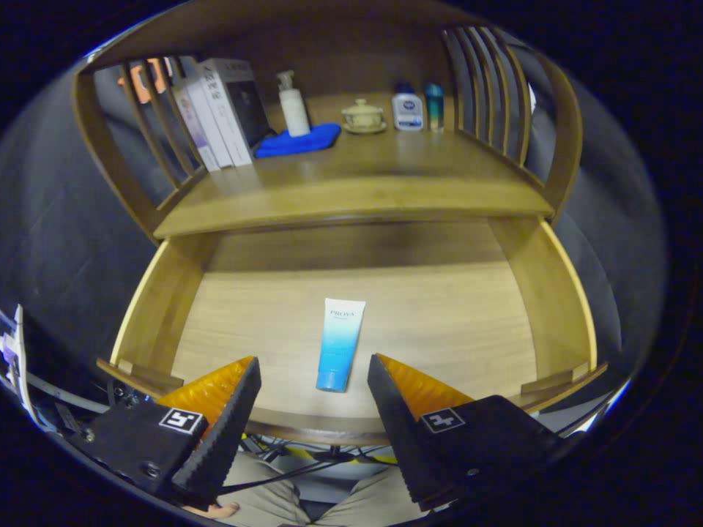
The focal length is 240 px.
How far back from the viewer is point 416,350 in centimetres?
23.4

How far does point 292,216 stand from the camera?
0.225 meters

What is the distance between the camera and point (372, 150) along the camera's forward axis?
333 millimetres

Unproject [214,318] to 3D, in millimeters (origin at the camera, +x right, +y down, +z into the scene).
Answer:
(-185, 87, 275)

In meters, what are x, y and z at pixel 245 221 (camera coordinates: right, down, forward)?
(-0.111, -0.052, 0.229)

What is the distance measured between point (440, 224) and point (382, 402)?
1.077 ft

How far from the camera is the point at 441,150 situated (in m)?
0.327

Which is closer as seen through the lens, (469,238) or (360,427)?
(360,427)

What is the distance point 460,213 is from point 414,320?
0.144 meters

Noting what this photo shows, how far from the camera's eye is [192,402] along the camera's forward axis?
6.9 cm

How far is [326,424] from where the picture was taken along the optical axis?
0.177 m

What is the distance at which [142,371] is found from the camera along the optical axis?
0.479ft

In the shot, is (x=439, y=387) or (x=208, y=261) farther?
(x=208, y=261)

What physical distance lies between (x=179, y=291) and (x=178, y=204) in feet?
0.517

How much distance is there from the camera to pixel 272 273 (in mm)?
324

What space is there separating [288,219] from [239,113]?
0.282 metres

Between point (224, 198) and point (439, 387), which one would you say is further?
point (224, 198)
